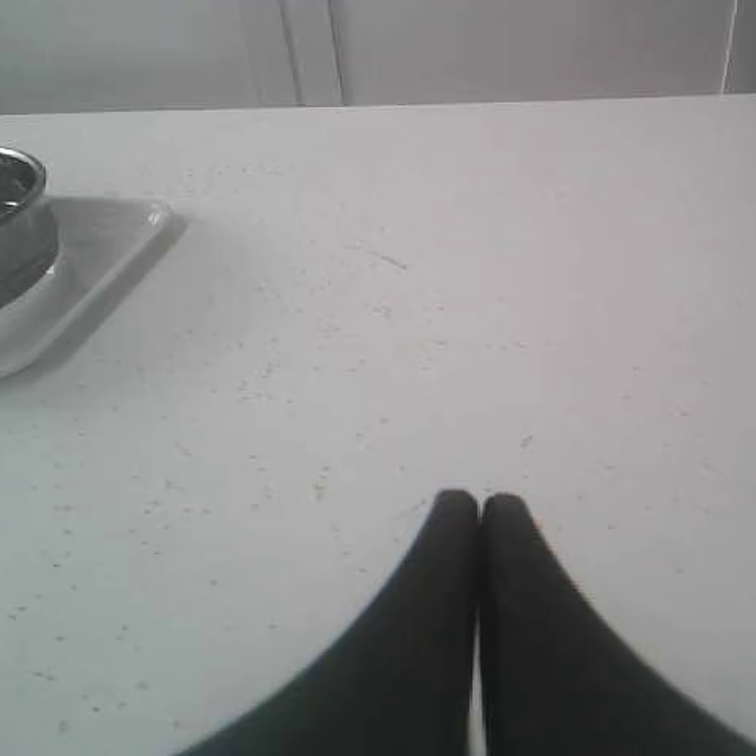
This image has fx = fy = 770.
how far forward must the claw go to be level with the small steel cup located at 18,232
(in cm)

34 centimetres

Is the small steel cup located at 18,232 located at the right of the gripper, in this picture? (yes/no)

no

